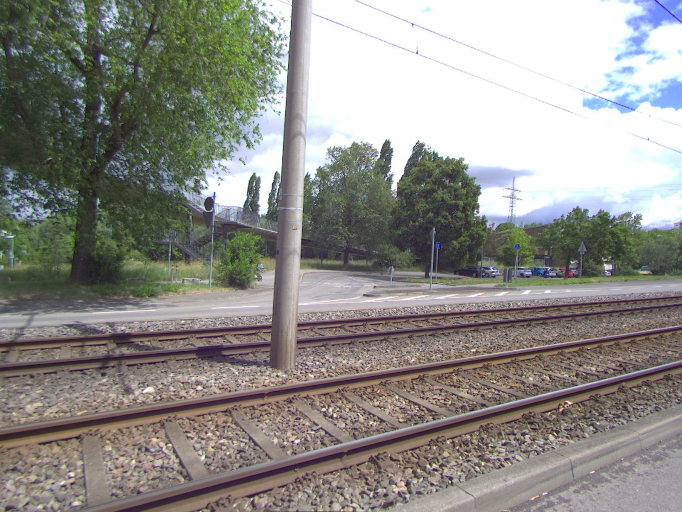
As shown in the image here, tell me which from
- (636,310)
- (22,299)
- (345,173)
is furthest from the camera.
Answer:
(345,173)

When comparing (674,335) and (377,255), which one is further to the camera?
(377,255)

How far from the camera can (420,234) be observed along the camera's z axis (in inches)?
1431

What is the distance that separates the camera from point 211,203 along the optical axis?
18051 millimetres

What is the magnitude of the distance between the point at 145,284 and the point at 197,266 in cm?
1230

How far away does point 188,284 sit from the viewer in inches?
669

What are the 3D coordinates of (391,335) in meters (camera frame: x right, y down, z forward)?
(0.95, 1.43, 7.95)

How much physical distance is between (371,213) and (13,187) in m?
36.8

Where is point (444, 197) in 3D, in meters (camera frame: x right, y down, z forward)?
(8.63, -4.69, 35.63)

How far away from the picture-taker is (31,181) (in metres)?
12.5

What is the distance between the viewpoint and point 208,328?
7759 millimetres

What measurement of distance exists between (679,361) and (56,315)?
11455 mm

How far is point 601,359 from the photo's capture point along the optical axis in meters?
7.01

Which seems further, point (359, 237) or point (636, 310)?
point (359, 237)

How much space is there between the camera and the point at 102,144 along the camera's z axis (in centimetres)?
1368

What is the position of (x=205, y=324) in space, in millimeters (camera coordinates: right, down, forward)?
(-2517, 1213, 7692)

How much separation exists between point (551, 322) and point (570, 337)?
2358 millimetres

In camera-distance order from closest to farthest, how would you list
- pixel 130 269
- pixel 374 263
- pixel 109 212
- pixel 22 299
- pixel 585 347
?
1. pixel 585 347
2. pixel 22 299
3. pixel 109 212
4. pixel 130 269
5. pixel 374 263

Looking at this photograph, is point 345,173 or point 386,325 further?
point 345,173

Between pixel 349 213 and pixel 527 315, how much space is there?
36624 millimetres

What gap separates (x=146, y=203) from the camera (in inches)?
566

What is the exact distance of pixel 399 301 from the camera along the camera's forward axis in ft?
45.6

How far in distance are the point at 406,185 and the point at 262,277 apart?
19534 millimetres
